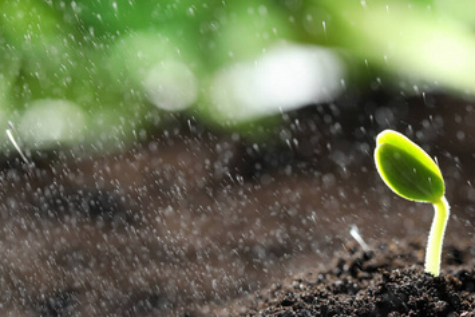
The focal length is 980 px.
Prompt: What distance separates the point at (452, 310) from the camera?
Response: ~24.9 centimetres.

Prompt: Looking at this photo, what's the depth of the pale green stem?
Response: ~26.6 centimetres.

Prompt: what is distance of the green sprout to the camera
Response: ~25.7 centimetres.

Prompt: Where along the depth axis is the point at (372, 301), counting from the camera?
Response: ~25.6 centimetres.

Prompt: What's the camera depth reading for the point at (400, 154)?
Response: ~25.4 centimetres.

Prompt: In three-dimensional space, how far apart are the point at (394, 147) and the green sprout near (415, 185)?
Response: ~1.2 centimetres.

